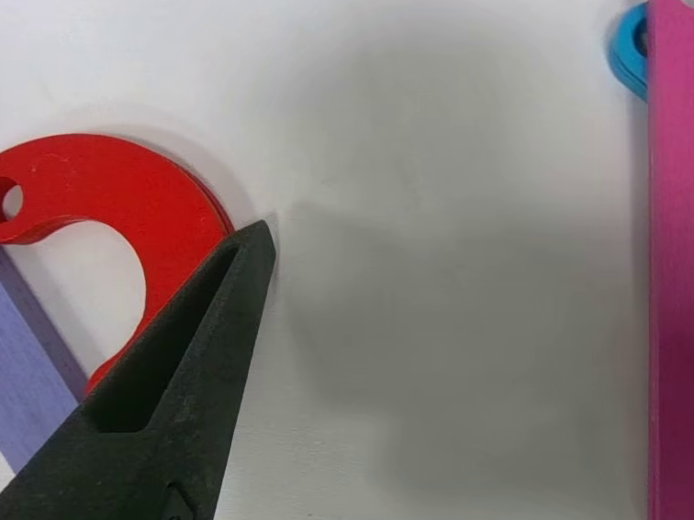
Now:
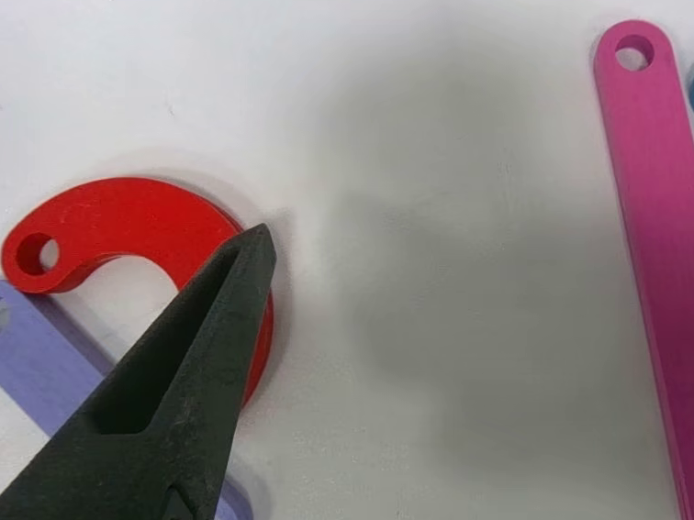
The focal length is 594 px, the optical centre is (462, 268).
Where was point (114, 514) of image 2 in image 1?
on the gripper
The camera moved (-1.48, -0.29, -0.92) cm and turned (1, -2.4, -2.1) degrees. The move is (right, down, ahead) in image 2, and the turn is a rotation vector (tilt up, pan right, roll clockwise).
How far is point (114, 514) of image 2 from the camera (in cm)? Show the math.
Match in image 1: it moves with the camera, so can't triangulate
Depth ~ 6.4 cm
